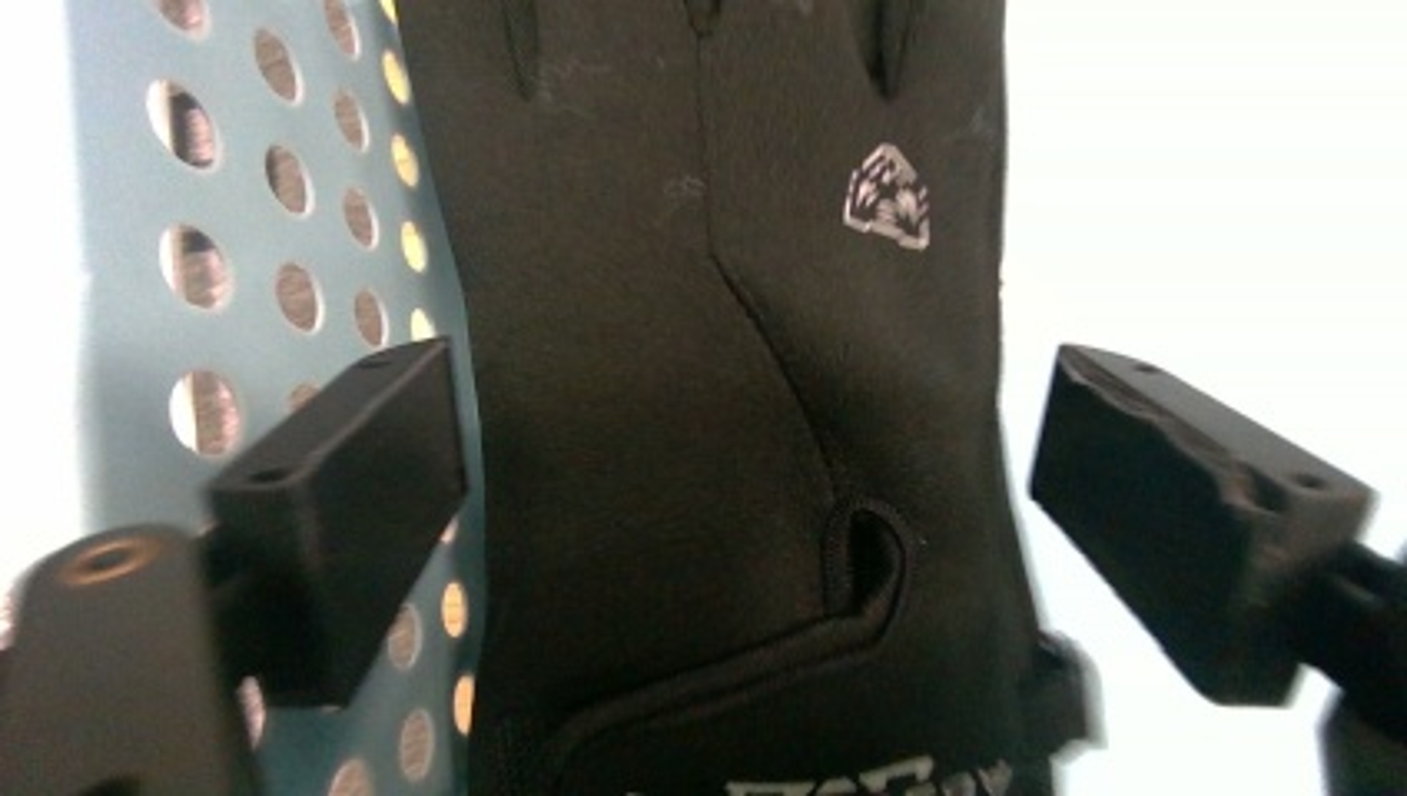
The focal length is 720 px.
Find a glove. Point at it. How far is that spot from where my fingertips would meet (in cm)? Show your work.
Where the fingertips would meet: at (768, 411), depth ≈ 11.2 cm
Glove: at (715, 160), depth ≈ 9.4 cm
Ahead = object depth - fingertip depth = 9.4 - 11.2 = -1.8 cm
Right of the fingertips ≈ -0.8 cm
Down from the fingertips ≈ -3.3 cm
Total distance = √(ahead² + right² + down²) = √((-1.8)² + (-0.8)² + (-3.3)²) = 3.8 cm
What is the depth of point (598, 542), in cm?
9.6
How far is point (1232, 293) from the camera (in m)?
0.14
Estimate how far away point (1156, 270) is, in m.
0.14
